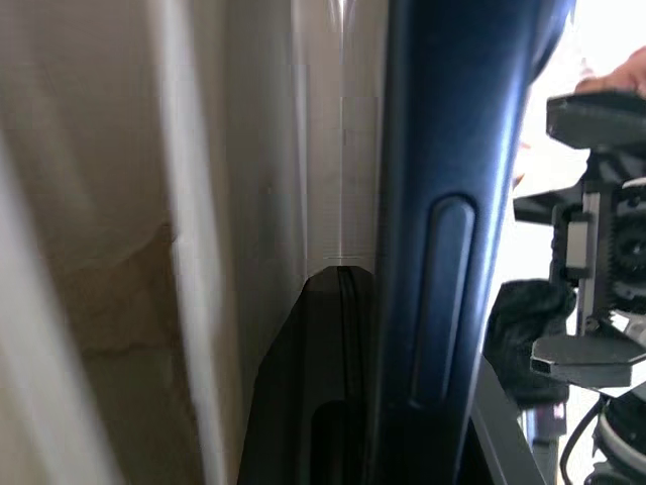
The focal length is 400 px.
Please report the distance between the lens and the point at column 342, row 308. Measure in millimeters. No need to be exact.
67
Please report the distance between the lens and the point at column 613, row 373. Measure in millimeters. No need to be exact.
143
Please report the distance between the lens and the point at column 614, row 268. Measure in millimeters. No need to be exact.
161
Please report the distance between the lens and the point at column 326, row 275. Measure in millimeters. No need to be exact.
77
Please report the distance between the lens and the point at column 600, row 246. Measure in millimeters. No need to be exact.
163
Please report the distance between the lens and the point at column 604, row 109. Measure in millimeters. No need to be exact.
135
